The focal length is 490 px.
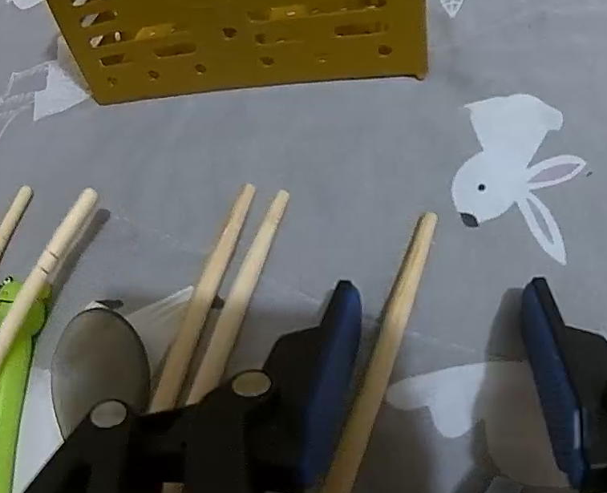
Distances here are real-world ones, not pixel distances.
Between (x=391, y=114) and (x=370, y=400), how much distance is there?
9.7 centimetres

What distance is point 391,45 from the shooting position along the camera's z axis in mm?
164

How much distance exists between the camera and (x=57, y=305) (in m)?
0.153

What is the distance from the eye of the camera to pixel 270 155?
0.545 ft

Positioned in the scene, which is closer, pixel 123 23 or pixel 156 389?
pixel 156 389

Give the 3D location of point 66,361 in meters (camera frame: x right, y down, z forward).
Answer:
(-0.072, 0.035, 0.132)

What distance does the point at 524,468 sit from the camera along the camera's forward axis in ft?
0.321

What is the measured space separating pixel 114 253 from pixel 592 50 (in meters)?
0.194

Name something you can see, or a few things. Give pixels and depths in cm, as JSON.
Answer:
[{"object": "metal spoon", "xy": [101, 366], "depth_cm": 12.9}, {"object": "single chopstick", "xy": [394, 318], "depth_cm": 12.3}]

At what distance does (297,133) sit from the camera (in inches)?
6.63

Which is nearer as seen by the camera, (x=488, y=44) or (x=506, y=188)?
(x=506, y=188)

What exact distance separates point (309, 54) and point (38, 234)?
0.125 m

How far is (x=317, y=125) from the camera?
169 mm

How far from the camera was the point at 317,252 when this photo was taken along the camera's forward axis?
0.142m

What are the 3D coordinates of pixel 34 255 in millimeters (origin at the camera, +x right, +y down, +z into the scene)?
(-103, 8, 167)

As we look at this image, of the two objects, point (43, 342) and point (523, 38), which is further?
point (523, 38)

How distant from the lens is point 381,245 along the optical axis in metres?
0.138
